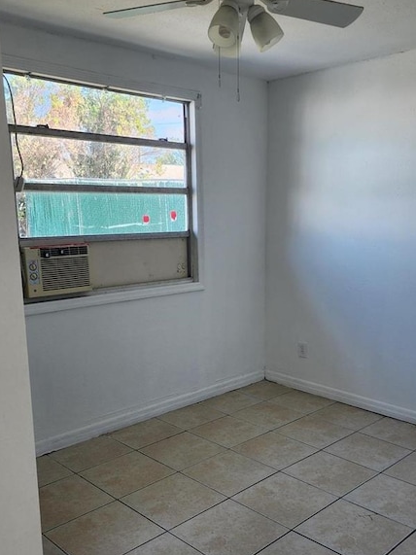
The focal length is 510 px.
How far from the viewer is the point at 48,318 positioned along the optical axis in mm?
3076

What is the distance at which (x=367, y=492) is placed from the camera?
8.48 feet

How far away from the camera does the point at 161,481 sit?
274 centimetres

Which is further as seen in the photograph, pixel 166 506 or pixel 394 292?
pixel 394 292

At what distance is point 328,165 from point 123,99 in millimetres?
1525

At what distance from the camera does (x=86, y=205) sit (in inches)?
129

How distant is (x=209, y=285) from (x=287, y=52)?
1675 millimetres

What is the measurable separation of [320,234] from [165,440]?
1916 millimetres

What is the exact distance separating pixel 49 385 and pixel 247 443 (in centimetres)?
129

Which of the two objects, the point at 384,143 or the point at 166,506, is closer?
the point at 166,506

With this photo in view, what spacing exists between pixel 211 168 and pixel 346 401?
2.05 metres

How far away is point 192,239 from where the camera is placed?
12.6ft

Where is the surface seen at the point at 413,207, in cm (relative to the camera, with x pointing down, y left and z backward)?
(-45, -135, -336)

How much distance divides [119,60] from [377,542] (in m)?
3.04

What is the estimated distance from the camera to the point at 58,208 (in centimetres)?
315

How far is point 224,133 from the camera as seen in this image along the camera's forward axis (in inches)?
155

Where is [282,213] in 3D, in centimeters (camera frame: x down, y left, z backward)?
(-52, -61, -419)

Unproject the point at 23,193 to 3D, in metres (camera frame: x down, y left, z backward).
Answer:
(-0.47, 1.05, -3.00)

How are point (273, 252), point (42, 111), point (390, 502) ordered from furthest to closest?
point (273, 252)
point (42, 111)
point (390, 502)

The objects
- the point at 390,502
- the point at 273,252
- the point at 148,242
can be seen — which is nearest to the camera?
the point at 390,502

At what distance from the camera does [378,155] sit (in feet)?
11.6

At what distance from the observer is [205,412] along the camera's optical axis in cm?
374
